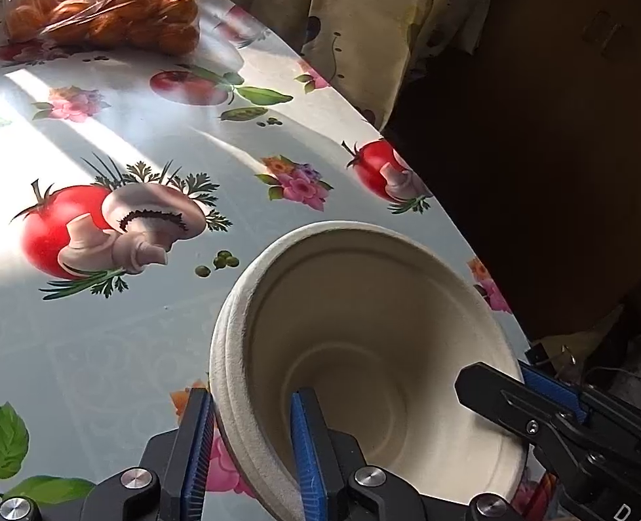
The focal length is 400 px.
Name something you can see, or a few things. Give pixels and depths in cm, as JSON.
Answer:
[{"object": "table", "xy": [133, 121], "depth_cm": 25.2}]

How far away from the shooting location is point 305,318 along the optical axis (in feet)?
0.543

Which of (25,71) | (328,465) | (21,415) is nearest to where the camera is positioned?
(328,465)

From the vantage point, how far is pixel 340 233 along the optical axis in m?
0.165

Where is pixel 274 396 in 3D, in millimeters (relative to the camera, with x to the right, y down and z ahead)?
(-17, 53, 151)

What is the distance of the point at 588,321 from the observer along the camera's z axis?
2.552 feet

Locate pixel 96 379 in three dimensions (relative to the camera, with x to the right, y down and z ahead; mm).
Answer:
(-89, 47, 138)

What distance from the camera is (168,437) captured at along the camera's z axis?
0.294 feet

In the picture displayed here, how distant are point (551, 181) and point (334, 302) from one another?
828mm

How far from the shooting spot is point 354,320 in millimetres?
180

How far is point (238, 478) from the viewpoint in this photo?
0.140 metres

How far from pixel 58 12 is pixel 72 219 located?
255 mm

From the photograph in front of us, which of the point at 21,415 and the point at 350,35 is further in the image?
the point at 350,35

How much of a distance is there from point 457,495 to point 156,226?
193mm

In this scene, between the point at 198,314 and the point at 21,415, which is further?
the point at 198,314

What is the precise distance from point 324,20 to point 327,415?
50.9 centimetres

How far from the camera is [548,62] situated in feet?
2.363

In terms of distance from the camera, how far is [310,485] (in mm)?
80
